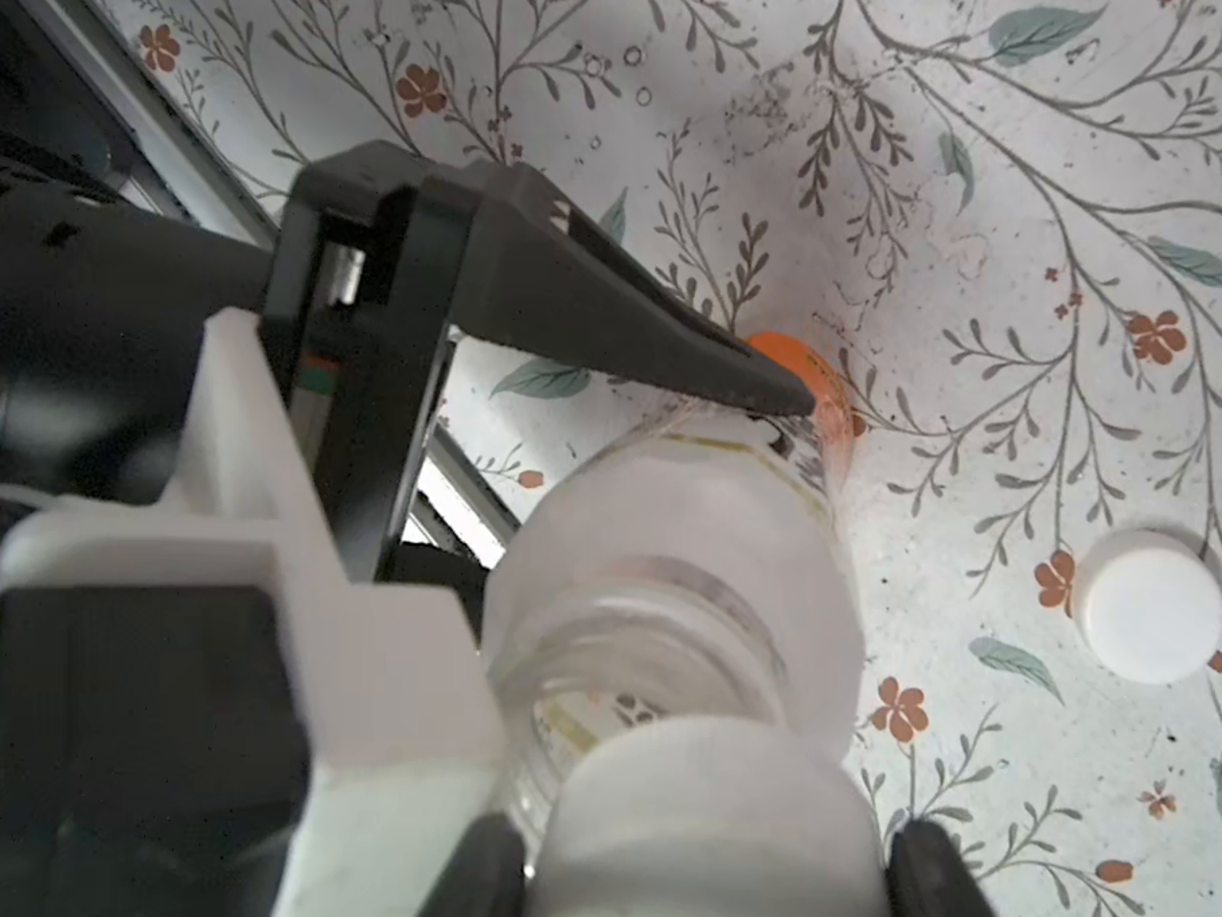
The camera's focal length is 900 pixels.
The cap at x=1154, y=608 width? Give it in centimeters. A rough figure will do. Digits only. 4
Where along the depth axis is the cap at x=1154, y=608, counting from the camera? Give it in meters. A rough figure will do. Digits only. 0.26
